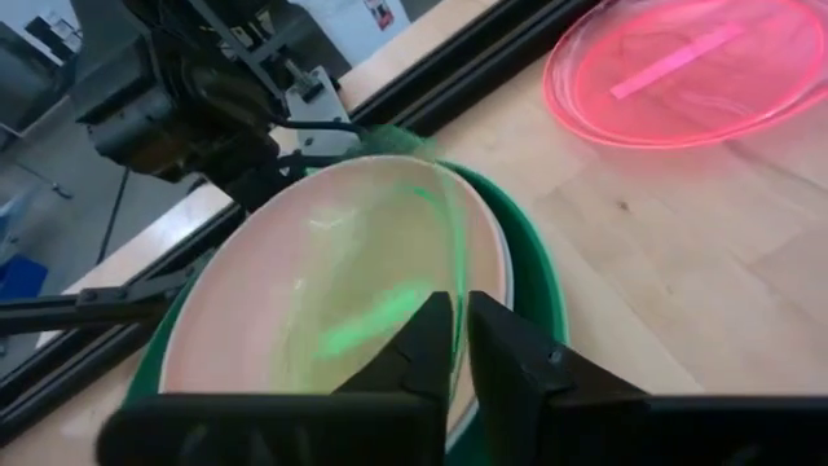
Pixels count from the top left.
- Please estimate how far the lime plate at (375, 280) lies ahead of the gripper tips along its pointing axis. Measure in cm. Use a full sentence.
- The gripper's remaining advance to be level with the lime plate at (375, 280) is 12.0 centimeters.
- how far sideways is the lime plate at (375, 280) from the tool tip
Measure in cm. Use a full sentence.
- Lining my fingers up with the lime plate at (375, 280) takes a sideways move of 3.4 centimeters left.
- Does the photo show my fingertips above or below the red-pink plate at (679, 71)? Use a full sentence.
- The fingertips appear below the red-pink plate at (679, 71) in the photo.
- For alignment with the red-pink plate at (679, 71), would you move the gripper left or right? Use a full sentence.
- For alignment with the red-pink plate at (679, 71), the direction of travel is right.
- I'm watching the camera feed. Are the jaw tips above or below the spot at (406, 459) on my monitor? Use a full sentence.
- The jaw tips appear above the spot at (406, 459) in the camera image.
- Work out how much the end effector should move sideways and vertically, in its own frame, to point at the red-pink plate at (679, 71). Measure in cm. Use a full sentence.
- The in-plane displacement from the gripper axis to the red-pink plate at (679, 71) amounts to 14.3 centimeters right and 6.0 centimeters up.
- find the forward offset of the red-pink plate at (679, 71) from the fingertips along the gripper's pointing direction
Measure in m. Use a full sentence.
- Only counting the approach direction, the red-pink plate at (679, 71) is forward of the fingertip plane by 0.165 meters.
